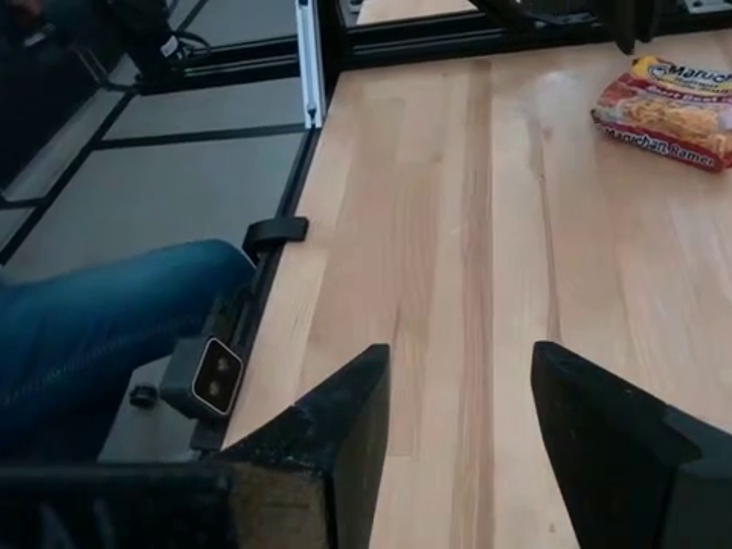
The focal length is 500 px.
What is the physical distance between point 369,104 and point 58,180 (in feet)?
7.047

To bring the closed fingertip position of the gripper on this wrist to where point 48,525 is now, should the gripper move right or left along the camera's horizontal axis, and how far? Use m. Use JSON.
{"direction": "left", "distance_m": 0.044}

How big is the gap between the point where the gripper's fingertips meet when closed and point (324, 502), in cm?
5.7

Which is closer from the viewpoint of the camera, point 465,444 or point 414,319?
point 465,444

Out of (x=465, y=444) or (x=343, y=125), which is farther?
(x=343, y=125)

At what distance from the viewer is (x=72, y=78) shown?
2.571 m

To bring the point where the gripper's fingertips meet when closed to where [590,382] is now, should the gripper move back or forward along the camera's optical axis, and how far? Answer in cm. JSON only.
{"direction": "back", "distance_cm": 2.8}

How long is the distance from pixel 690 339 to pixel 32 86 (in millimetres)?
2823

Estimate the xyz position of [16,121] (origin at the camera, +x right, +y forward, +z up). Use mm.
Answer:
(-1517, 2295, 668)

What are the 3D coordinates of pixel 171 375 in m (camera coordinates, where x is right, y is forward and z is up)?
(-0.122, 0.325, -0.064)

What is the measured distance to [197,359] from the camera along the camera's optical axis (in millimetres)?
328

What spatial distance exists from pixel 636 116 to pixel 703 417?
252 mm

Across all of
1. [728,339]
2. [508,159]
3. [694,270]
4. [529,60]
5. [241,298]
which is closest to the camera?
[728,339]

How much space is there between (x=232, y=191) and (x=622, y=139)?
5.445 feet

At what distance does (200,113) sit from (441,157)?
6.947 feet

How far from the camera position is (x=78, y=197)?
2.120 m

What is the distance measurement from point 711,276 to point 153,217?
6.276 feet

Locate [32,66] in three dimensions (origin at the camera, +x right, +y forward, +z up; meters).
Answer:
(-1.493, 2.367, 0.939)

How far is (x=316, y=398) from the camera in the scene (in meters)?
0.078

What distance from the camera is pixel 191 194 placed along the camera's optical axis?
6.411 feet

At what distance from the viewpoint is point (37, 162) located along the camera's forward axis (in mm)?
2377

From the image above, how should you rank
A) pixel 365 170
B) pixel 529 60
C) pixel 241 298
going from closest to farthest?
pixel 241 298 < pixel 365 170 < pixel 529 60

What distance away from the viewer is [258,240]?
0.449m

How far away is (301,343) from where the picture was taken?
37.7cm

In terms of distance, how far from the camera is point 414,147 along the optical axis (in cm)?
48.8

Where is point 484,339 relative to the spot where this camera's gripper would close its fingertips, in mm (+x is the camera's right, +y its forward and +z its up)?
(62, 233, -26)

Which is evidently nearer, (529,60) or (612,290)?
(612,290)
